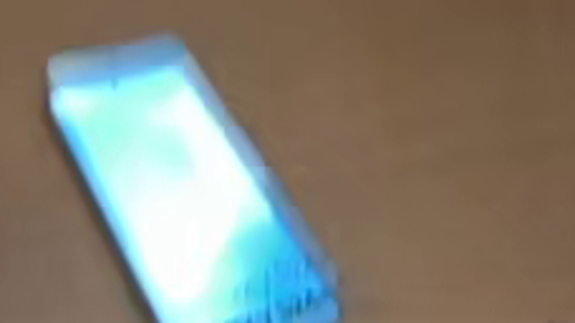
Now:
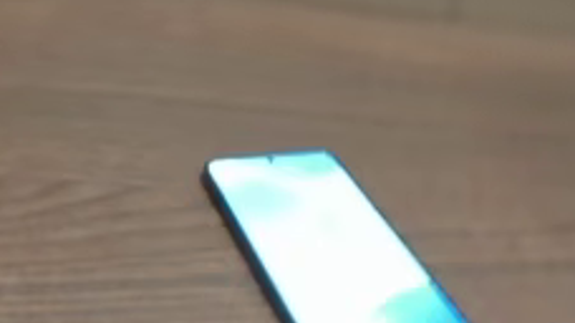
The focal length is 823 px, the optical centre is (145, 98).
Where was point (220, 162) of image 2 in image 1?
[62, 91]
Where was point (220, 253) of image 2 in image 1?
[59, 199]
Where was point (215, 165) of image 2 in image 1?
[58, 96]
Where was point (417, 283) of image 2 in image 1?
[262, 216]
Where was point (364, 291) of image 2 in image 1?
[210, 233]
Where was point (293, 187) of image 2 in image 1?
[141, 119]
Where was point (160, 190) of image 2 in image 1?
out of view
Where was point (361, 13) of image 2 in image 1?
out of view
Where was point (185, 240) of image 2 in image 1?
[22, 190]
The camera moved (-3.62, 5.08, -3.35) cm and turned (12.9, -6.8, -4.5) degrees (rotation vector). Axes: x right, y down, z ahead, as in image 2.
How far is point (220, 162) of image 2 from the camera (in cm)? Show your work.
Same point in image 1: (62, 91)
Lens distortion: small
With the camera's turn undone = (62, 91) rotated by (-12.9, 6.8, 4.5) degrees = (153, 276)
Shift in y = 276 − 162 = 114 px
Pixels from centre = 276 − 98 = 178 px
Depth = (focal length × move down − pixels from centre × move ahead) / shift = (823 × 5.08 − 178 × (-3.35)) / 114 = (4180.84 − (-596.3)) / 114 = 4777.14 / 114 = 41.9 cm
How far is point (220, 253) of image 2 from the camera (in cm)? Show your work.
Same point in image 1: (59, 199)
Lens distortion: small
With the camera's turn undone = (59, 199) rotated by (-12.9, 6.8, 4.5) degrees = (140, 391)
Shift in y = 391 − 253 = 138 px
Pixels from centre = 391 − 98 = 293 px
Depth = (focal length × move down − pixels from centre × move ahead) / shift = (823 × 5.08 − 293 × (-3.35)) / 138 = (4180.84 − (-981.55)) / 138 = 5162.39 / 138 = 37.4 cm
